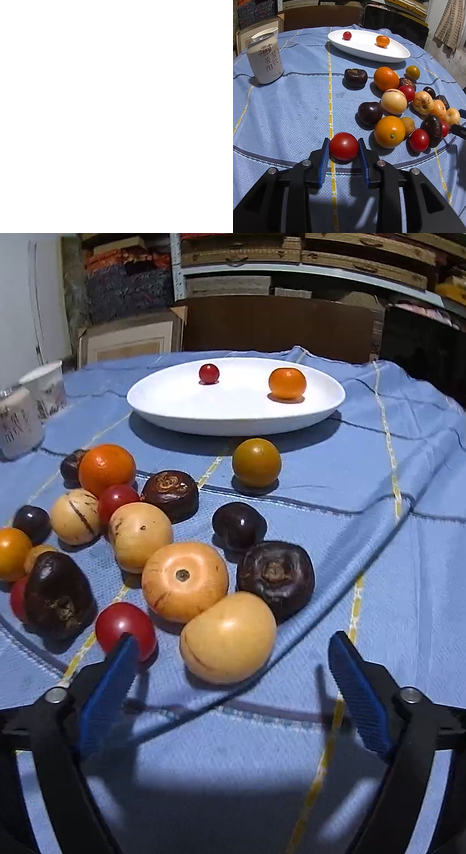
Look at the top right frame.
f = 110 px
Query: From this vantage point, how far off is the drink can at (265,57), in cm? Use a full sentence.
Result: Relative to the camera, the drink can at (265,57) sits at a depth of 14.2 centimetres.
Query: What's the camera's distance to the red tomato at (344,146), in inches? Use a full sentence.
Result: The distance between the lens and the red tomato at (344,146) is 4.1 inches.
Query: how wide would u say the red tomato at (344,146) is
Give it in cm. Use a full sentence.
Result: In reality, the red tomato at (344,146) is 2.9 centimetres wide.
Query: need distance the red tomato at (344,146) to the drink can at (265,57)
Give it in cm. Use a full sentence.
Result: Going straight from the red tomato at (344,146) to the drink can at (265,57) covers 18.4 centimetres.
